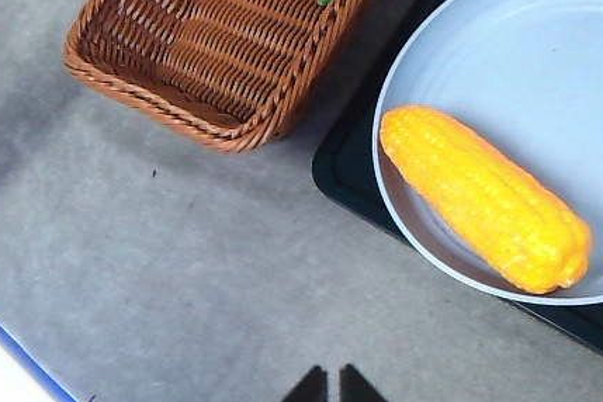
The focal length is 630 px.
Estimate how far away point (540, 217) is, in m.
0.29
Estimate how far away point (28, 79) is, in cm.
54.1
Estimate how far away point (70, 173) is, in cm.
48.5
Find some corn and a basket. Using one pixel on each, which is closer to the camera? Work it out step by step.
Corn: pixel (495, 205), depth ≈ 30.4 cm
Basket: pixel (221, 51), depth ≈ 45.6 cm
Compare the depths: 30.4 < 45.6
Answer: corn
